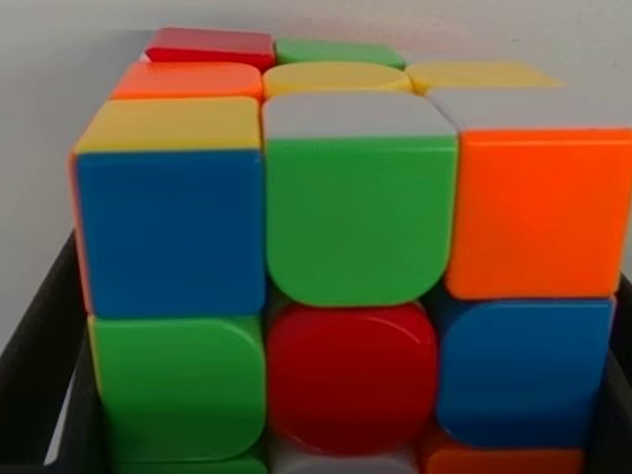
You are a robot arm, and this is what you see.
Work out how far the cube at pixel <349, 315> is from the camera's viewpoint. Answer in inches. It's about 3.5 in away.
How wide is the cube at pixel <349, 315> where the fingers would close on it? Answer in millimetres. 20 mm or so.
